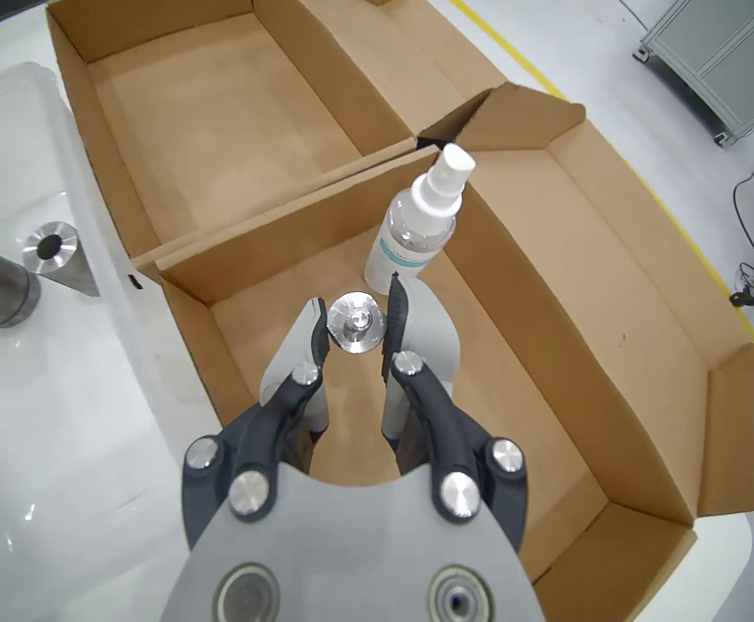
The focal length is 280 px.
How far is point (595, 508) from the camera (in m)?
0.21
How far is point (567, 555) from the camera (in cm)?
19.8
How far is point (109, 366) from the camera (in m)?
0.20
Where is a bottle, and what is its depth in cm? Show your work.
Pixel: (420, 219)
Edges: (393, 199), (446, 242)
Apparent size = sqrt((446 - 393)^2 + (242 - 199)^2) = 68 px
True size ≈ 3.8 cm
Distance from the camera = focal length * true size / apparent size = 280 * 3.8 / 68 = 15.6 cm
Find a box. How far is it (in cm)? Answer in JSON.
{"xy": [582, 361], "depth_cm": 19.1}
